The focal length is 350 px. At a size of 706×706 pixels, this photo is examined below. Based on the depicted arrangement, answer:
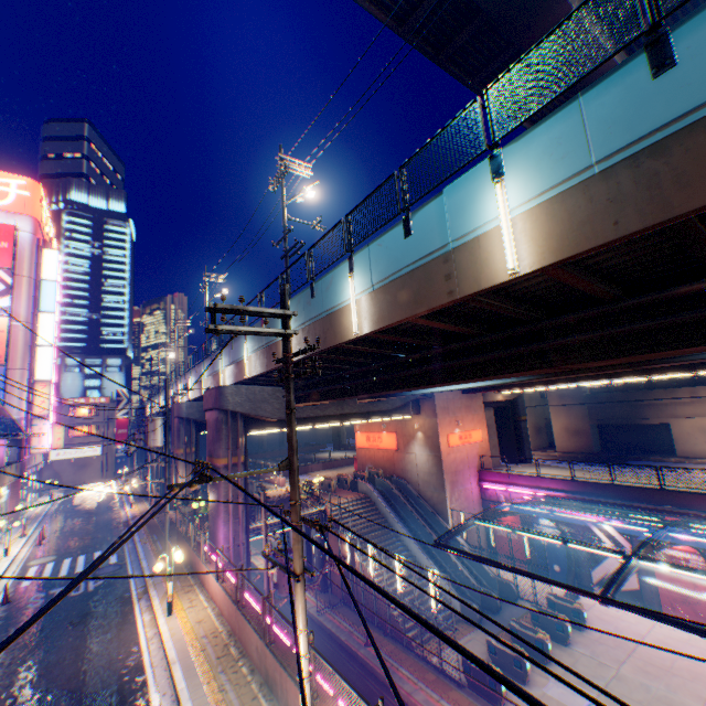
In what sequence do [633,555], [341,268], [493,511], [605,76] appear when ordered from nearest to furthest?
[605,76], [341,268], [633,555], [493,511]

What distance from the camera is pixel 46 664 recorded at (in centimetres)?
1157

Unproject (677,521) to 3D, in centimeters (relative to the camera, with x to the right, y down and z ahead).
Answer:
(1483, 768, 1611)

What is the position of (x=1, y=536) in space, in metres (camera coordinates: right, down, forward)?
(-24.65, 12.89, 24.77)

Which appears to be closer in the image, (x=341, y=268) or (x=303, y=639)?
(x=303, y=639)

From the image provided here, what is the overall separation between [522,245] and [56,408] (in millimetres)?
67279

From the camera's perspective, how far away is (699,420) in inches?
1357

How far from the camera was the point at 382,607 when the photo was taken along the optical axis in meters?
21.3

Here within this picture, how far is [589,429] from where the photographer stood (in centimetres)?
4241

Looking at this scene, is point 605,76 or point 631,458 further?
point 631,458

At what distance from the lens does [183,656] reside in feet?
36.3

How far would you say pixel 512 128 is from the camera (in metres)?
6.41

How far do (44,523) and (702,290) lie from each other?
43.8 meters

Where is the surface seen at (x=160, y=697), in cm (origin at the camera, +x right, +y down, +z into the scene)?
(-532, 952, 975)

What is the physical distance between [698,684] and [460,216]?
23348 millimetres

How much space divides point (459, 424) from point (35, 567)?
29791mm

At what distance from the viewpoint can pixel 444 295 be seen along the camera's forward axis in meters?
7.89

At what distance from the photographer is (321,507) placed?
2733cm

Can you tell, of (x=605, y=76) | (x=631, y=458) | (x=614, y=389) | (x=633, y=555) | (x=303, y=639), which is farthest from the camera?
(x=614, y=389)

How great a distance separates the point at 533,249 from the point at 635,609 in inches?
467

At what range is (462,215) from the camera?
7477mm

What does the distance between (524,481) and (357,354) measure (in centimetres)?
2107
